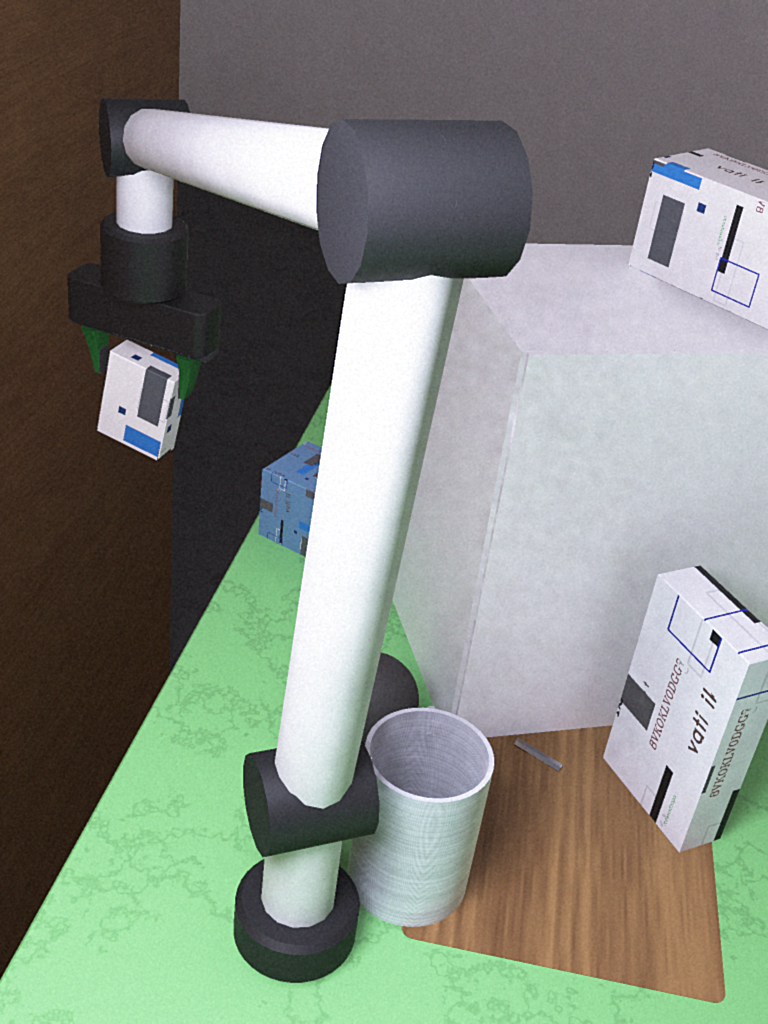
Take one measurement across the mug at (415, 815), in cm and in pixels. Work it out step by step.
Actual span ≈ 13.9 cm
Edges: (392, 923), (439, 710)
Span in pixels = √((439 − 392)² + (923 − 710)²) = 218 px
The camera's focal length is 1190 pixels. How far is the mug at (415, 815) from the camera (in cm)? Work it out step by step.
Distance = focal length × actual span / span in pixels = 1190 × 13.9 / 218 = 75.9 cm
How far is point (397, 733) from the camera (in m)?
0.767
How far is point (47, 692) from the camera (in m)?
1.541
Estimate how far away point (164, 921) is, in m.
0.745
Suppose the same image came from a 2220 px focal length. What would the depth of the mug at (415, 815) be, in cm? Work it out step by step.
Distance = focal length × actual span / span in pixels = 2220 × 13.9 / 218 = 141.6 cm
